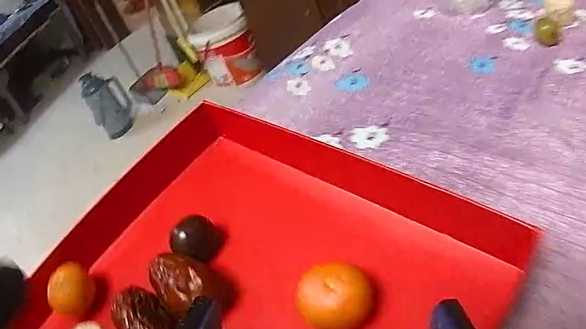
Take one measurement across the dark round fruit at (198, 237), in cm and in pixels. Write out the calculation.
Physical size ≈ 2.9 cm
Edges: (172, 229), (221, 244)
Size in the image = √((221 - 172)² + (244 - 229)²) = 51 px
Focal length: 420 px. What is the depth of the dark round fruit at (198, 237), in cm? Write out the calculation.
Distance = focal length × physical size / size in the image = 420 × 2.9 / 51 = 23.9 cm
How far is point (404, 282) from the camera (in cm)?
19.8
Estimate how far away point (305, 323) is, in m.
0.196
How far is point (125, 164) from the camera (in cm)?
181.1
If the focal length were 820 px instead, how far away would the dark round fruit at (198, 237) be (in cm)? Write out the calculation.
Distance = focal length × physical size / size in the image = 820 × 2.9 / 51 = 46.6 cm
